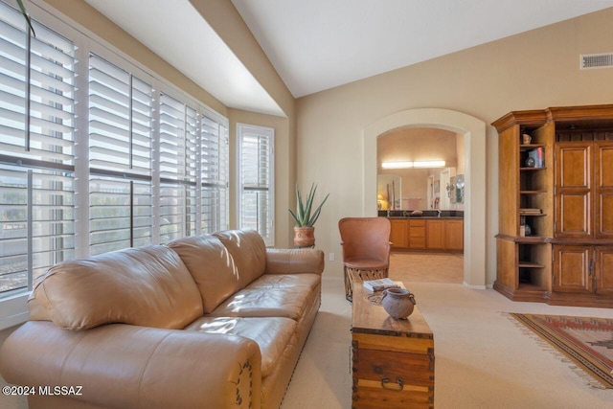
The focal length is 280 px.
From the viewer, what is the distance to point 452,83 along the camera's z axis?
4062 millimetres

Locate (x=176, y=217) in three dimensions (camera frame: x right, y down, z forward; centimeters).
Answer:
(-122, 13, 266)

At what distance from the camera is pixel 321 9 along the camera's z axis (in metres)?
2.58

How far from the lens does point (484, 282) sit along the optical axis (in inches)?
155

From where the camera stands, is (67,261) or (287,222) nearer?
(67,261)

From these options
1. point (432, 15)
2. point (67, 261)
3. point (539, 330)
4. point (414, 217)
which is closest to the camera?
point (67, 261)

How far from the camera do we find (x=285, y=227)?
4.19m

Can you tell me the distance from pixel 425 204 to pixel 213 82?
647cm

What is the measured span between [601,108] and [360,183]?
9.15 ft

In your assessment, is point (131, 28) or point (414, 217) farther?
point (414, 217)

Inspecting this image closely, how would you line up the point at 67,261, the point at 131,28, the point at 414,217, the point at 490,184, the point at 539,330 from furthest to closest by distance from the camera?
the point at 414,217 → the point at 490,184 → the point at 539,330 → the point at 131,28 → the point at 67,261

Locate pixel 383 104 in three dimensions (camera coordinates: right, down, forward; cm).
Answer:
(115, -149, 425)

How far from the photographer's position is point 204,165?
317cm

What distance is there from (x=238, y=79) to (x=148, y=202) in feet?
4.90

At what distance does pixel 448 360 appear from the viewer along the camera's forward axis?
6.85 feet

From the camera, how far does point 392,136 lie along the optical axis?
759 cm

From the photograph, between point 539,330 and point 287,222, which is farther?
point 287,222

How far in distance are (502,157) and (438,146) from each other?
372 cm

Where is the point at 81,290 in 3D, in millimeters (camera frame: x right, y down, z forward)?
(-907, 348, 1147)

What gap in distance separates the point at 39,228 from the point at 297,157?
3396 millimetres

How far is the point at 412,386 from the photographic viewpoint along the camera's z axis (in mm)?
1460

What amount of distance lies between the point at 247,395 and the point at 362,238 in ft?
9.63

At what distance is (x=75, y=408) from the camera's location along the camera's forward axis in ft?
3.59
